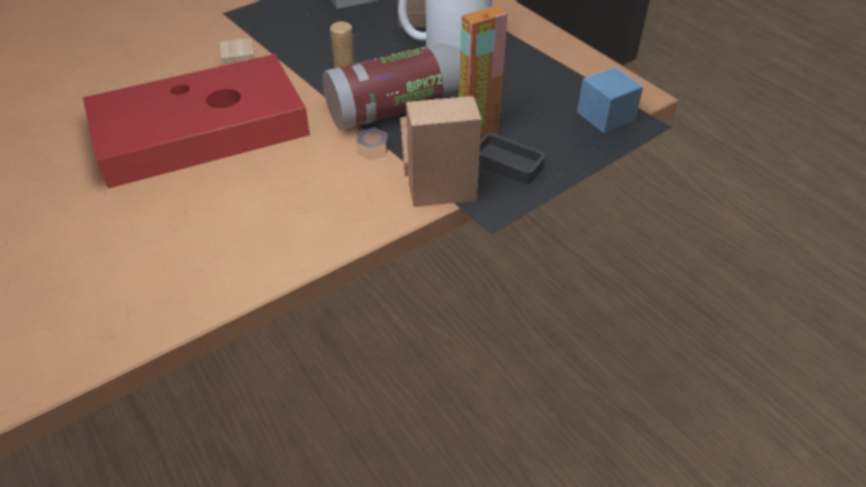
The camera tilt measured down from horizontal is 46 deg.
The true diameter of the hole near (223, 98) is 3.8 centimeters.
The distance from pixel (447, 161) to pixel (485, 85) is 11.3 centimeters.
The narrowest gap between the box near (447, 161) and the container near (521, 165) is 2.2 centimeters.
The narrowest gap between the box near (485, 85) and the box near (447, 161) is 5.3 centimeters.
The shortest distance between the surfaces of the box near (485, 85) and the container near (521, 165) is 0.8 centimeters.
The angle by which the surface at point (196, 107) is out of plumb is 90 deg.
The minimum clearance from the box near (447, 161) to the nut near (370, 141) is 5.2 centimeters.
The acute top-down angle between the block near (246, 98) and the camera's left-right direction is 25 deg.
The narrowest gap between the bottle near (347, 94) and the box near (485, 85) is 4.3 centimeters.
